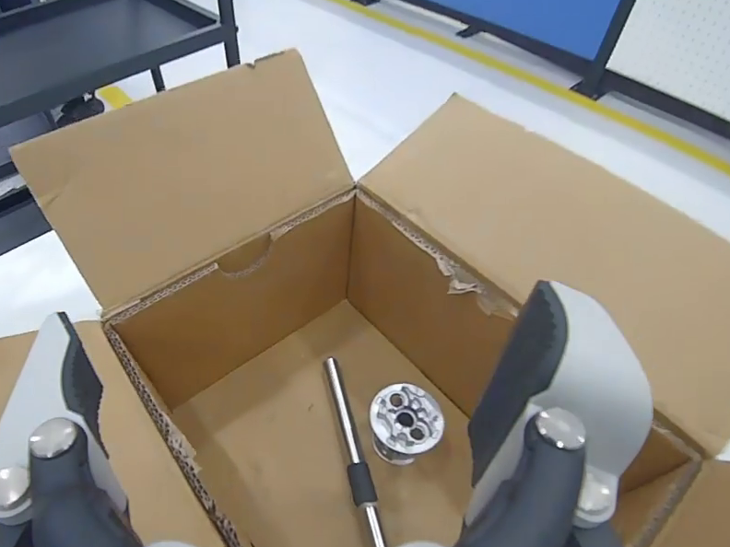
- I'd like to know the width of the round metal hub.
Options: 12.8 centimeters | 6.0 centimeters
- 6.0 centimeters
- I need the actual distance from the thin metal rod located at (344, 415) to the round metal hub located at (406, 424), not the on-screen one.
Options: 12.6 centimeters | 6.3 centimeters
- 6.3 centimeters
